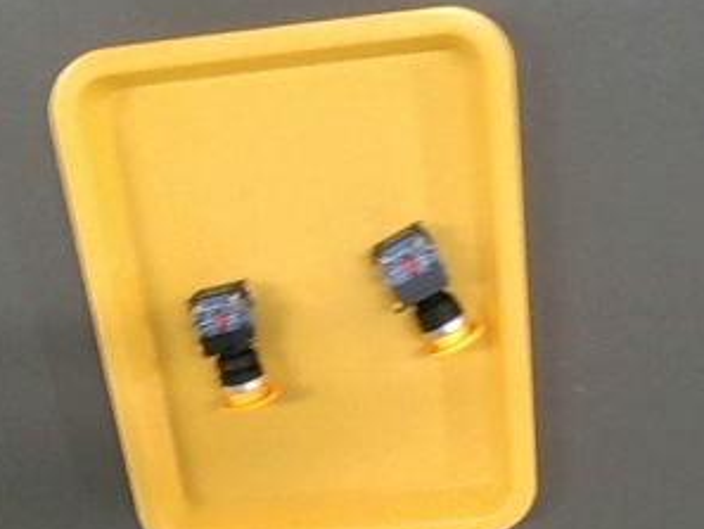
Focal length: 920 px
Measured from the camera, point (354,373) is 0.60 m away.
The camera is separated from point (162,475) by 0.61 m.
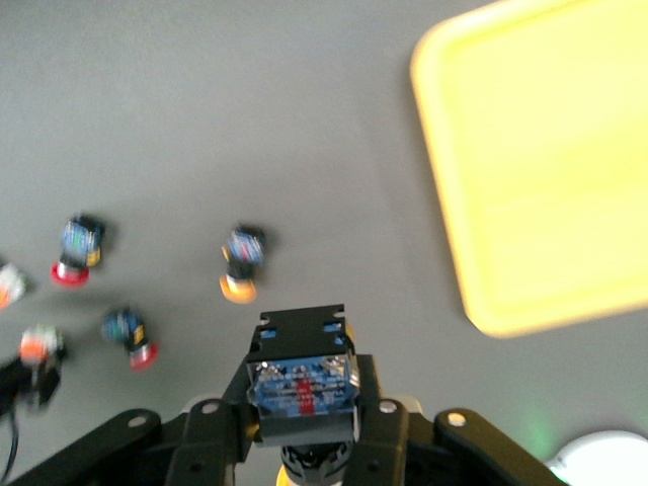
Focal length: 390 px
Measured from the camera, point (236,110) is 0.38 m away.
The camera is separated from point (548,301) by 0.45 m.
